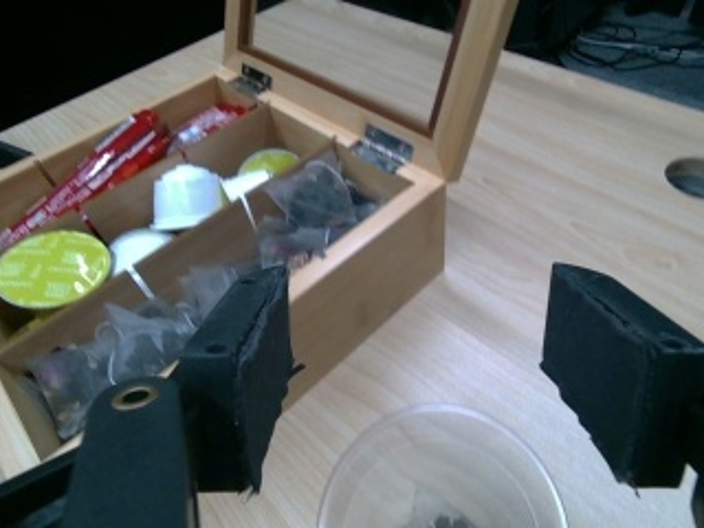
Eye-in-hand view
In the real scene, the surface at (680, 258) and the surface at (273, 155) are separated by 272 mm, point to point.
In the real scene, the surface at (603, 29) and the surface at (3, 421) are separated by 2180 mm, point to point.
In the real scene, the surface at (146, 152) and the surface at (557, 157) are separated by 301 mm, point to point.
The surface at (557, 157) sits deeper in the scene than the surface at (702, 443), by 309 mm.
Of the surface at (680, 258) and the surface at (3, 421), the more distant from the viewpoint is the surface at (680, 258).
